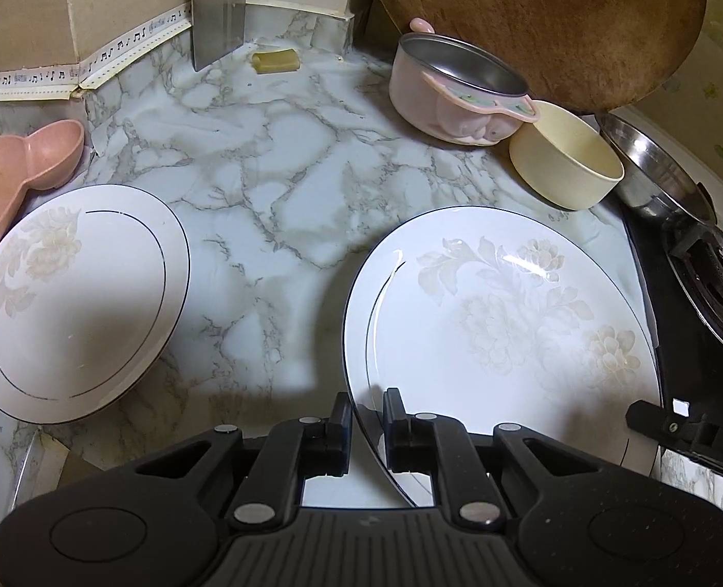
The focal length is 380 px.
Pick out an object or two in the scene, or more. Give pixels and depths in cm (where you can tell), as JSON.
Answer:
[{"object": "cream bowl", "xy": [568, 155]}, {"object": "smaller matching plate", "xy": [74, 300], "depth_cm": 18.0}, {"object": "cleaver", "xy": [217, 12], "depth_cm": 30.5}, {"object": "marble counter", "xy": [269, 182], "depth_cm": 25.9}, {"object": "large white floral plate", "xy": [501, 325], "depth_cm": 21.9}, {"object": "pink divided dish", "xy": [7, 182]}]

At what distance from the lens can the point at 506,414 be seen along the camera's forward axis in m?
0.19

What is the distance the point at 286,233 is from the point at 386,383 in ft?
0.38

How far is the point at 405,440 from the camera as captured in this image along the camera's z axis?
104 millimetres

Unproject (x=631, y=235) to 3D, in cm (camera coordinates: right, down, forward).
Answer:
(28.5, -6.5, 33.2)

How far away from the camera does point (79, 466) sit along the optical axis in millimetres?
136

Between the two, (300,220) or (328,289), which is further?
(300,220)

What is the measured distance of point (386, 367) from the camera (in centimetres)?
18.1

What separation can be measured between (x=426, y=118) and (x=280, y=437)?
286 millimetres

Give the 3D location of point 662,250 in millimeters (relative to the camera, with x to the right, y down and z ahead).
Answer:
(333, -52, 329)

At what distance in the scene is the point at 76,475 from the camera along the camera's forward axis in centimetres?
13.3

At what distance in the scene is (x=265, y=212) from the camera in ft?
0.80

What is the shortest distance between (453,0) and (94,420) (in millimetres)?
462

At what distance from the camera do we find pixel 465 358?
0.20m

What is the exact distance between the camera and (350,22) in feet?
1.16

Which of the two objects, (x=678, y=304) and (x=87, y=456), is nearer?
(x=87, y=456)

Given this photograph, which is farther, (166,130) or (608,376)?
(166,130)

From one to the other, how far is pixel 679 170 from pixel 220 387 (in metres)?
0.56
